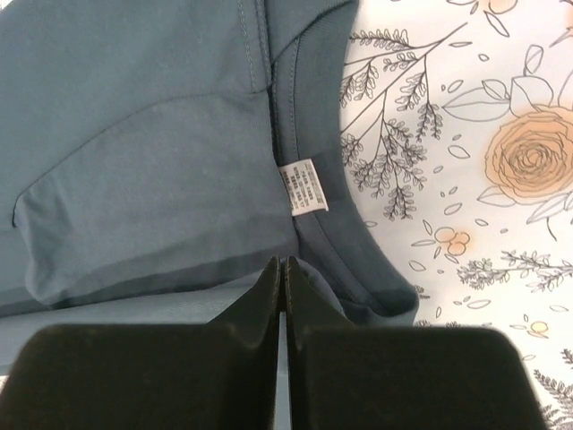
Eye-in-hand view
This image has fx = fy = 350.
Query: For this image, determine the depth of the point at 245,134. Tell me briefly.
Result: 166 millimeters from the camera.
Query: For this image, determine the depth of the point at 465,34. Tell me briefly.
Result: 138 millimeters from the camera.
Query: For this image, determine the depth of the point at 174,213. Tell me briefly.
Result: 209 millimeters from the camera.
Query: For this image, determine the depth of the point at 233,253. Tell me briefly.
Result: 210 millimeters from the camera.
Query: For this image, determine the depth of the point at 525,383. Tell me briefly.
Result: 30 millimeters from the camera.
Query: For this image, determine the depth of the point at 158,283. Tell me briefly.
Result: 236 millimeters from the camera.
Query: Compute the depth of the point at 187,144 in camera coordinates. Tell me briefly.
Result: About 183 millimeters.
